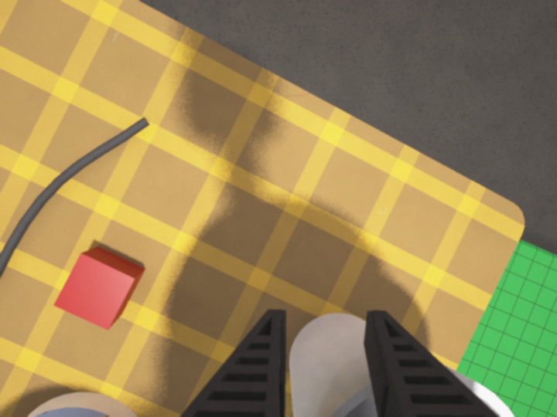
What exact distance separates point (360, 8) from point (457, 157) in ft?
1.133

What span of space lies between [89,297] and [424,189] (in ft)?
0.538

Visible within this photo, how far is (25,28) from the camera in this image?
0.656ft

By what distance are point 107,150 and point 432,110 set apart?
784mm

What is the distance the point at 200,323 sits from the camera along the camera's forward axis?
0.699 ft

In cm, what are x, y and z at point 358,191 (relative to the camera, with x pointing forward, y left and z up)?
(21.9, -4.0, 0.8)

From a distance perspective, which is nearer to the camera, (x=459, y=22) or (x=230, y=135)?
(x=230, y=135)

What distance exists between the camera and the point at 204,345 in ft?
0.701

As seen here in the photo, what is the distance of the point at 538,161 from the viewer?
0.895 meters

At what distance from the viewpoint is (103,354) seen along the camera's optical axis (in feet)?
0.684

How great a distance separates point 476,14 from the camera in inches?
34.27

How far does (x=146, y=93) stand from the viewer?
207 mm

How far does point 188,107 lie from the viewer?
0.209 meters

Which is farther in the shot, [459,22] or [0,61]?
[459,22]

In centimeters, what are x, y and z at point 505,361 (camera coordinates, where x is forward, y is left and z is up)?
(23.3, -12.0, -8.1)

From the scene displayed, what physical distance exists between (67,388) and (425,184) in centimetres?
19.9
